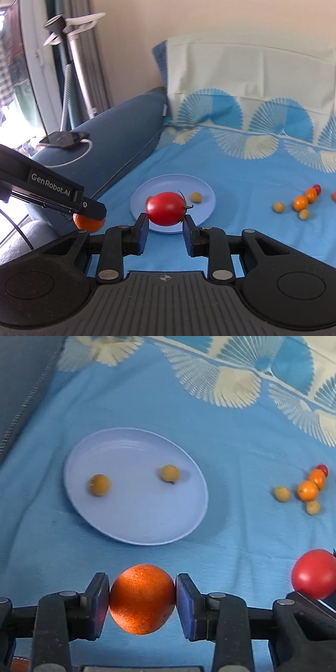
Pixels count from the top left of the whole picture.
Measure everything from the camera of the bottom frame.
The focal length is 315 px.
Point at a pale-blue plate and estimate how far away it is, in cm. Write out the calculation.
Location: (152, 527)
Edge pixels: (71, 451), (200, 523)
Size in pixels = sqrt((200 - 71)^2 + (523 - 451)^2) = 148 px
Physical size: about 19.5 cm
Distance = focal length * physical size / size in pixels = 315 * 19.5 / 148 = 41.5 cm
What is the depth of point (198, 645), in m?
0.330
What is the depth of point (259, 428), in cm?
59.1
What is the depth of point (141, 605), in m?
0.129
